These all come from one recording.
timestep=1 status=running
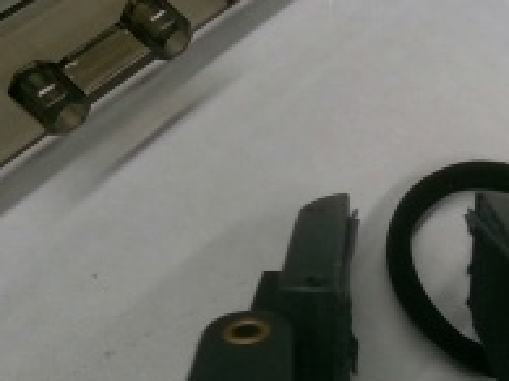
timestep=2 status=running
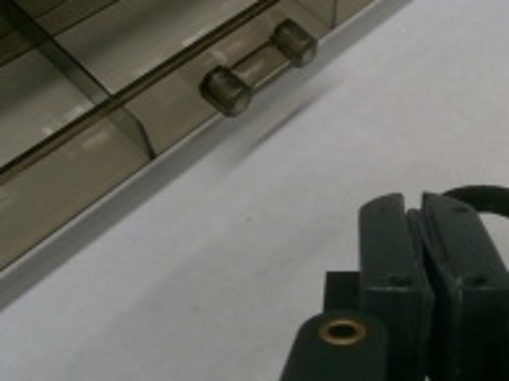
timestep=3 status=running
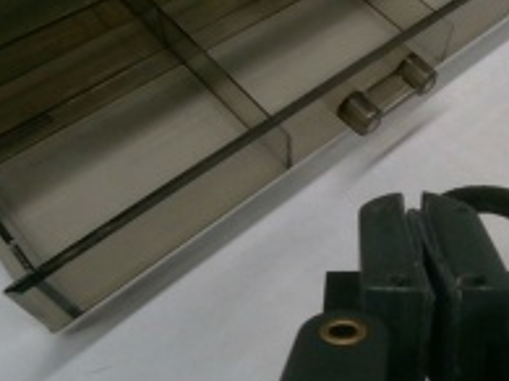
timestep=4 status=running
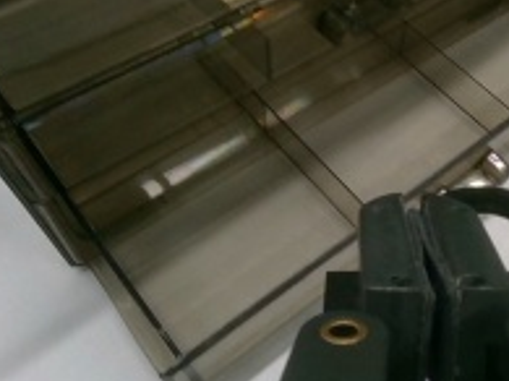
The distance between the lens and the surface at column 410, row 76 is 23.7 centimetres.
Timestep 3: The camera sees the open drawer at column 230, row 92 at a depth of 19.2 centimetres.
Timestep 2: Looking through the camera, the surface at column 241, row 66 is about 15.6 centimetres away.
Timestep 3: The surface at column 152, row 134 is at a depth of 19.0 centimetres.
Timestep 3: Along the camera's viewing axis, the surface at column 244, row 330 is 15.8 centimetres out.
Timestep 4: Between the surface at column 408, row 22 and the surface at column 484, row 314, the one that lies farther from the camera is the surface at column 408, row 22.
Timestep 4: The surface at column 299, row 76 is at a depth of 20.9 centimetres.
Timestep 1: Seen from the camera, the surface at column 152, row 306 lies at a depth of 11.4 centimetres.
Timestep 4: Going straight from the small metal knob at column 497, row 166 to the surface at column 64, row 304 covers 15.2 centimetres.
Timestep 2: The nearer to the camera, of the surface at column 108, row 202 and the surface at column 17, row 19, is the surface at column 108, row 202.
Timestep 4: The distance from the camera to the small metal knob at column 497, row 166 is 18.7 centimetres.
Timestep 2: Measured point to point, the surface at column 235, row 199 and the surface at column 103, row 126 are 4.1 centimetres apart.
